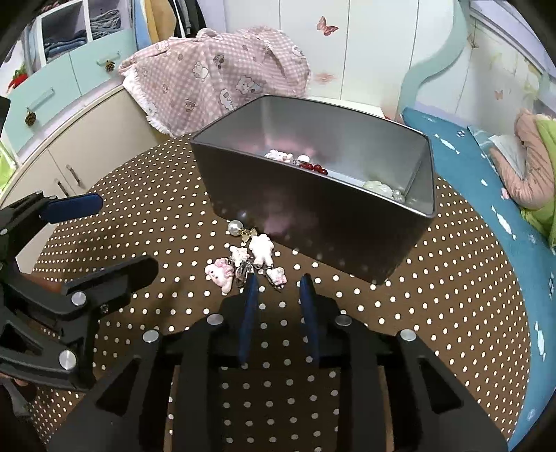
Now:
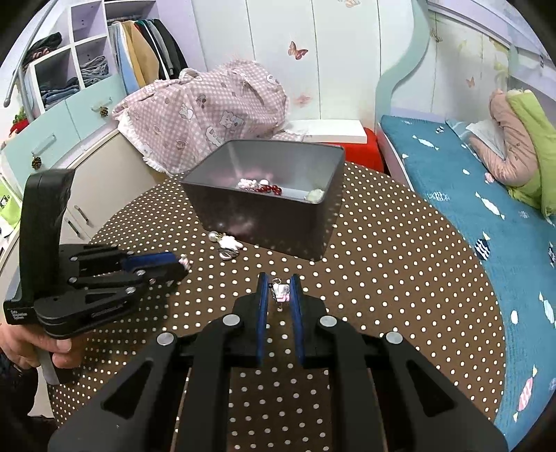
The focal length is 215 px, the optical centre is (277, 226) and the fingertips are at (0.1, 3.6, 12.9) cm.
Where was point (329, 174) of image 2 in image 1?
[406, 163]
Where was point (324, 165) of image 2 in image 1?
[385, 149]
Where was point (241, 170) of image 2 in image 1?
[273, 137]
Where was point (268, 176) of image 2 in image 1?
[309, 151]
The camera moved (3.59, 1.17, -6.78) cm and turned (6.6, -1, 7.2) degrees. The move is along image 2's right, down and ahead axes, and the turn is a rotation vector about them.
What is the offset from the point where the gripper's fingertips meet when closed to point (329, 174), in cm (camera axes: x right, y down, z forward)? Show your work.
In image 1: (406, 163)
Lens distortion: too large to triangulate
Depth by eye ≈ 22.4 cm
Right of the camera ≈ 5.7 cm
Down from the camera ≈ -5.7 cm
From the fingertips = (right, down, depth) - fingertips = (5.7, -5.7, 22.4) - (0.1, 3.6, 12.9) = (5.6, -9.3, 9.5) cm
Would closing now pinch that exact spot? no
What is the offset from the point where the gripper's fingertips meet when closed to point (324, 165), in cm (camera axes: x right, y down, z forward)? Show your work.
In image 1: (385, 149)
Lens distortion: too large to triangulate
Depth by eye ≈ 22.0 cm
Right of the camera ≈ 4.9 cm
Down from the camera ≈ -6.5 cm
From the fingertips = (right, down, depth) - fingertips = (4.9, -6.5, 22.0) - (0.1, 3.6, 12.9) = (4.8, -10.1, 9.1) cm
Would closing now pinch that exact spot? no
